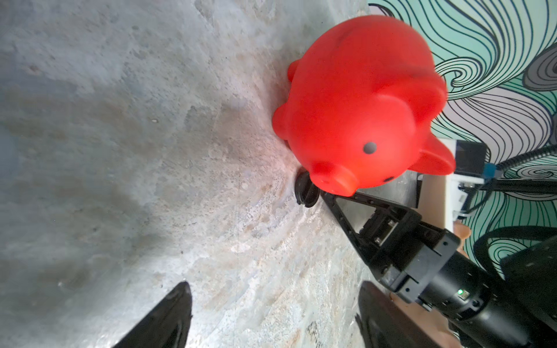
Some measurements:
Would the red piggy bank go between two walls 7 cm apart? (yes/no)

No

Guess how far the red piggy bank is from the lens. Tell me briefly.

Roughly 10.8 cm from the viewpoint.

